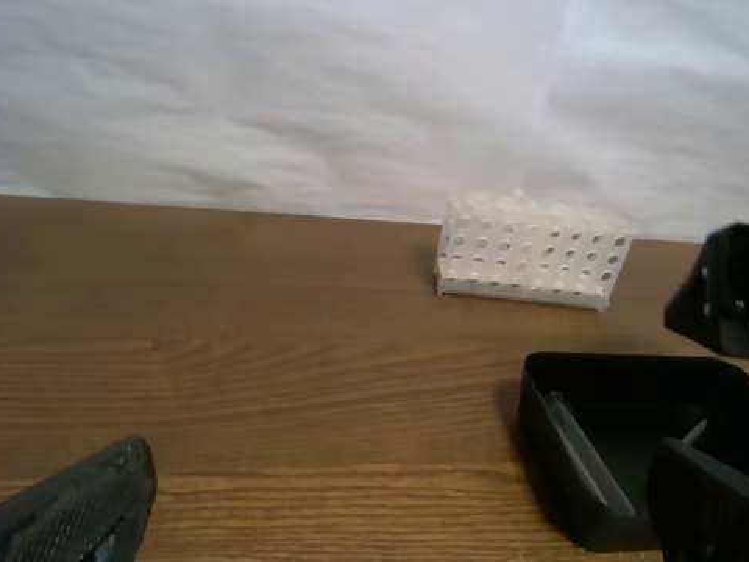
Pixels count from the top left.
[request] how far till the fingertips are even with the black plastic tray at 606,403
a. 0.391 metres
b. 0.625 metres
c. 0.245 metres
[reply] c
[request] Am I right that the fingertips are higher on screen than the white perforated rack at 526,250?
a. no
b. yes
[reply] a
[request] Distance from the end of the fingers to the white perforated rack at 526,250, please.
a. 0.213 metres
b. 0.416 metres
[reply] b
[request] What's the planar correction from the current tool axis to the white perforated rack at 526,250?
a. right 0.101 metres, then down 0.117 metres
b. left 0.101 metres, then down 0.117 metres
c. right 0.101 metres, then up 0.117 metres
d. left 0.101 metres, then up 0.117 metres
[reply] a
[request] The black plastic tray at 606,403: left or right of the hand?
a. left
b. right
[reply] b
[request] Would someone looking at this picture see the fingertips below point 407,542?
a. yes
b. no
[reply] b
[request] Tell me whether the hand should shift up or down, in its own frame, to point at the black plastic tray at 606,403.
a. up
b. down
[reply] b
